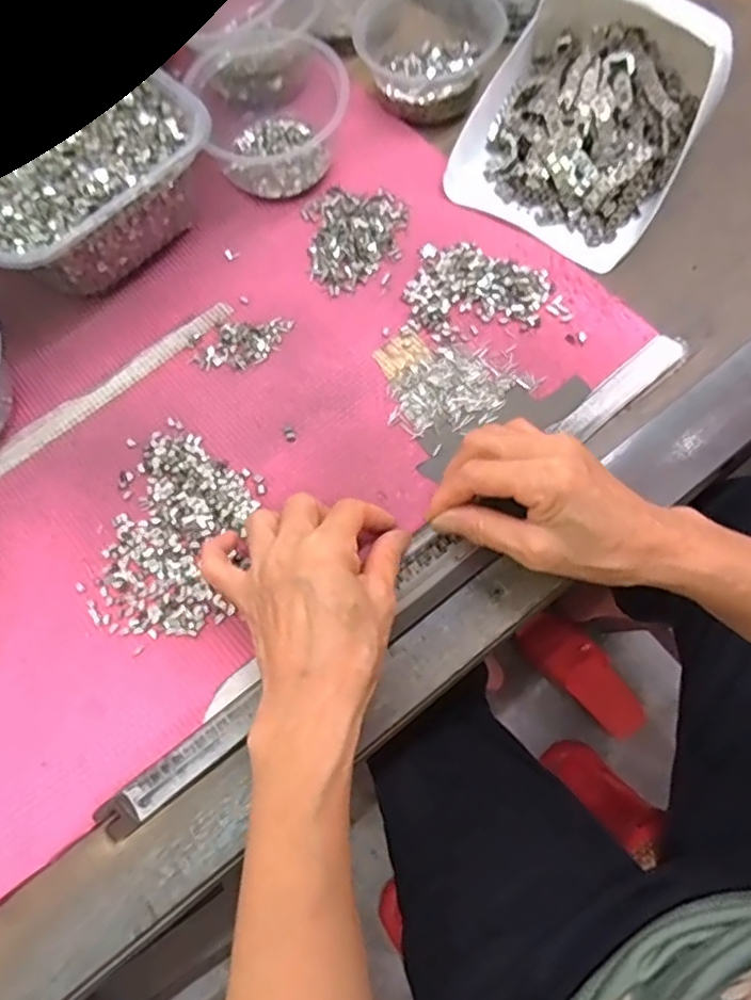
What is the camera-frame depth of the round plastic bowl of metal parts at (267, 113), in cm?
48.2
